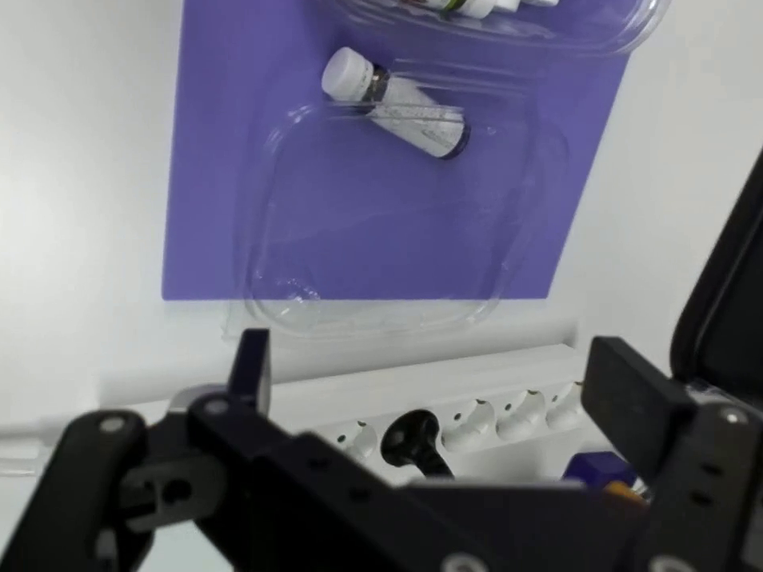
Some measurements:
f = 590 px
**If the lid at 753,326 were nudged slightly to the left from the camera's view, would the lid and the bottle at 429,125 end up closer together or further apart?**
closer together

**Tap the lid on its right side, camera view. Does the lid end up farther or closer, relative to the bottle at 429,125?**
closer

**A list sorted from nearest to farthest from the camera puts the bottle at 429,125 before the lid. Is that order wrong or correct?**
correct

